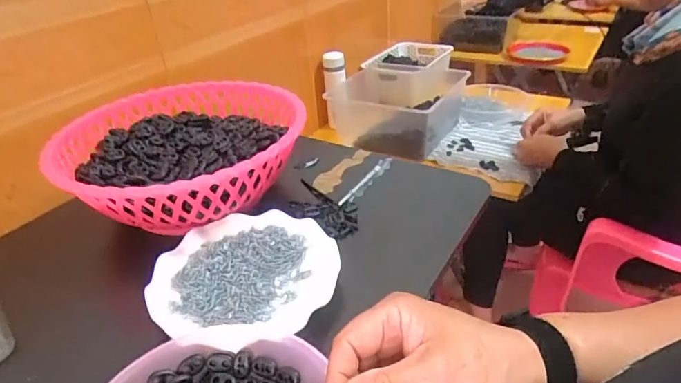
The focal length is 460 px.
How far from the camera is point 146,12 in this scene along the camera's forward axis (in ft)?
2.506

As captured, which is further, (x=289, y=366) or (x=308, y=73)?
(x=308, y=73)

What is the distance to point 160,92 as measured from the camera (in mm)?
659

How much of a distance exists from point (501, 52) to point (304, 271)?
5.188 feet

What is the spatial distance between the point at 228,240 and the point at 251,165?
8.9 cm

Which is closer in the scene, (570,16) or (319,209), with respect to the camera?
(319,209)

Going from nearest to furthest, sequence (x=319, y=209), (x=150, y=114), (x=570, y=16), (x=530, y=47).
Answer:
(x=319, y=209), (x=150, y=114), (x=530, y=47), (x=570, y=16)

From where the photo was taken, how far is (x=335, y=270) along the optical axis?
17.68 inches

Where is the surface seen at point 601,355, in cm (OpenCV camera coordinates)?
(16.3, 10.2, 28.5)

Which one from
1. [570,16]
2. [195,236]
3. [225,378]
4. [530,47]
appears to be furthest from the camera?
[570,16]

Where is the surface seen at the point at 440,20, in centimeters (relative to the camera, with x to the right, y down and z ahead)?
(42.1, -72.0, 192.7)

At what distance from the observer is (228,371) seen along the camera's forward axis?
0.369m

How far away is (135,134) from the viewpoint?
1.956ft

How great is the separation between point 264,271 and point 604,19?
2.301m

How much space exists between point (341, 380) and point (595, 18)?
2418 mm

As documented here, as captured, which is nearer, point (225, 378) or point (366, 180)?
point (225, 378)

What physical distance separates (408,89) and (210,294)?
985mm

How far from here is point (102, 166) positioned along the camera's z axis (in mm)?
531

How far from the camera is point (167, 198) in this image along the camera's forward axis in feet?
1.503

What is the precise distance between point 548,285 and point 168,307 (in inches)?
35.21

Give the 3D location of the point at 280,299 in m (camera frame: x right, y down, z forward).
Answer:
(-0.058, 0.104, 0.445)

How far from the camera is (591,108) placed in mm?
1052

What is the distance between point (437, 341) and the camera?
26.3cm
